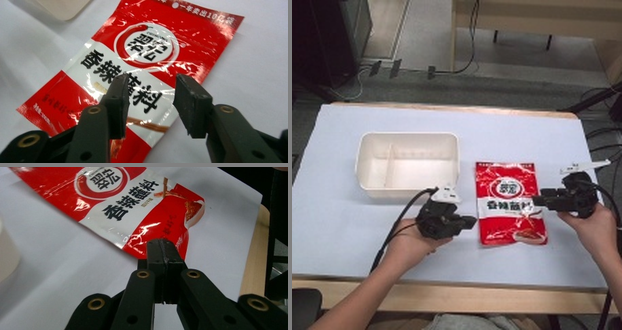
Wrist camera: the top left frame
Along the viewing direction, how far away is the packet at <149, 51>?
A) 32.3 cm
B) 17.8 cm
B
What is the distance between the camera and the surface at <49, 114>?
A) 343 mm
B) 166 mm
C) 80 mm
B
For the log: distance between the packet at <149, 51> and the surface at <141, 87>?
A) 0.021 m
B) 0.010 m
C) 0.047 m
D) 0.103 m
C
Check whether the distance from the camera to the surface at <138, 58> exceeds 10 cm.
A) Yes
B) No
A
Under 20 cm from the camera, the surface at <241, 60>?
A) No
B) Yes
B
